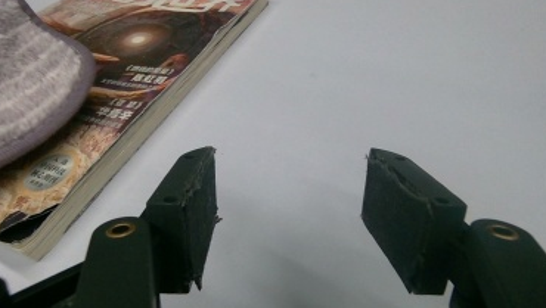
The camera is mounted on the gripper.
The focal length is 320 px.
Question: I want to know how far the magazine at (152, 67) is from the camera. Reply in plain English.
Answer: Depth: 205 mm.

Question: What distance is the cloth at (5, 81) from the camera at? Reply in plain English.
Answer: I'd say 157 mm.

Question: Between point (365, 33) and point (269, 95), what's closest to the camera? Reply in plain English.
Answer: Point (269, 95).

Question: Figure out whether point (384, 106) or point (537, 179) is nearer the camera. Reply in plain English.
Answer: It's point (537, 179).

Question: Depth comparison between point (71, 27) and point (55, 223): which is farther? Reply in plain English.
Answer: That would be point (71, 27).

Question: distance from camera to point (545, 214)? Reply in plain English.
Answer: Point (545, 214) sits about 142 mm away.

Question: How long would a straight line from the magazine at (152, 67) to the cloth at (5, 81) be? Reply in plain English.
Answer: Around 77 mm, point to point.

